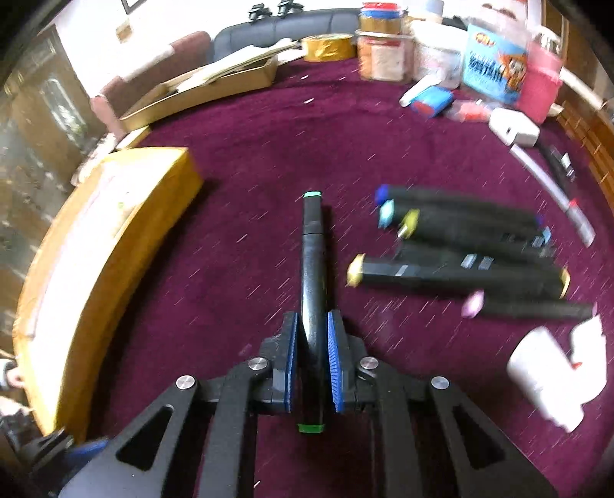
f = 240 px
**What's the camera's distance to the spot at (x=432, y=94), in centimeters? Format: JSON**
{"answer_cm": 20.6}

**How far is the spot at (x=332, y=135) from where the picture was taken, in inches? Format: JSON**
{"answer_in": 8.1}

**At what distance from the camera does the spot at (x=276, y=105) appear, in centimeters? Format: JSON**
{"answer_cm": 25.6}

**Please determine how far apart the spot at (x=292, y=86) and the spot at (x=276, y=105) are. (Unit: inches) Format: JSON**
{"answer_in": 2.7}

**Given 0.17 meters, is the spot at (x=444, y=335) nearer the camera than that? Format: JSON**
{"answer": true}

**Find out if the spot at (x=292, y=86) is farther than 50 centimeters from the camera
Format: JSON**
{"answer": false}

